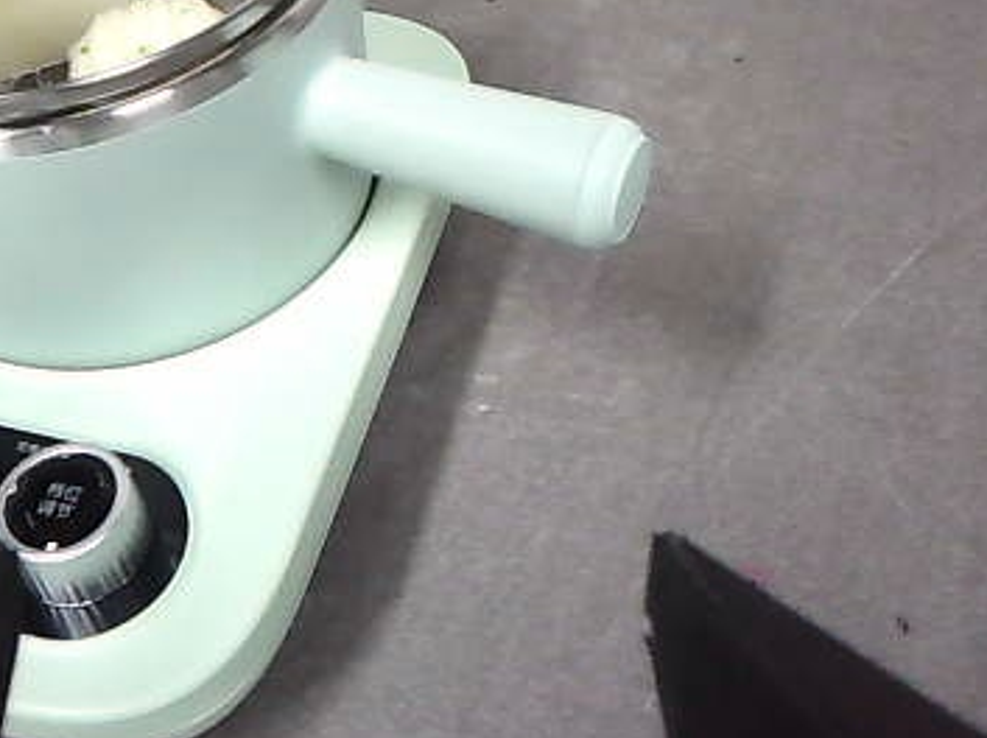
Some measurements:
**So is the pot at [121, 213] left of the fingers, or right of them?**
left

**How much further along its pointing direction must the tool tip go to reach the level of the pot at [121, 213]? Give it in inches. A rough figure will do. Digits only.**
7

